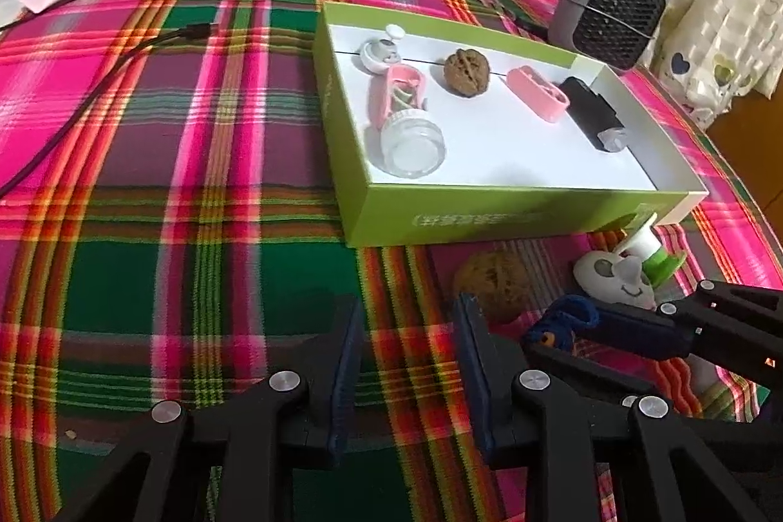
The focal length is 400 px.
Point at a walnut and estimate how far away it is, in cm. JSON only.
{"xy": [465, 69], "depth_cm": 22.8}
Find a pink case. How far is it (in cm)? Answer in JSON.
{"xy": [541, 95], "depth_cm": 25.4}
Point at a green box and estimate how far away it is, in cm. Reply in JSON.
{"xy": [380, 214], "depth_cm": 13.5}
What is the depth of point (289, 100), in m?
0.194
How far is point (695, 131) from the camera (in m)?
0.406
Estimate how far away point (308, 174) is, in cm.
16.7
